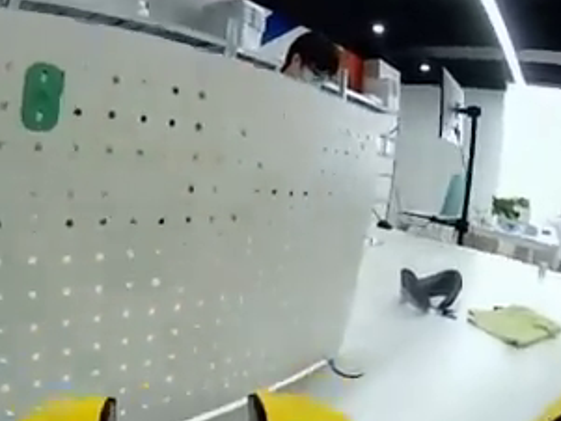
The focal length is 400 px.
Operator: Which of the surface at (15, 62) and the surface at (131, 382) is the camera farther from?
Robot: surface at (131, 382)
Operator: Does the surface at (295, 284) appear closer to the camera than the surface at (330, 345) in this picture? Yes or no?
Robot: Yes
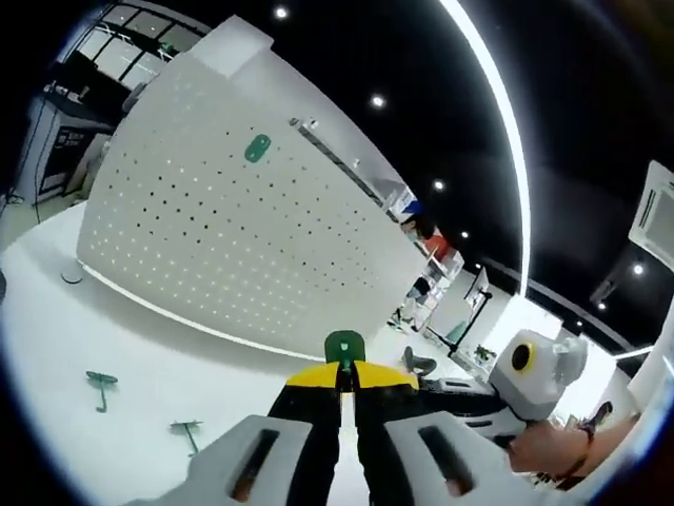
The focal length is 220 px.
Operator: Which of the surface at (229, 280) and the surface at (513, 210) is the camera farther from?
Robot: surface at (513, 210)
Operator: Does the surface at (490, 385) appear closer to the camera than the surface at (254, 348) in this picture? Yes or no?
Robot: Yes
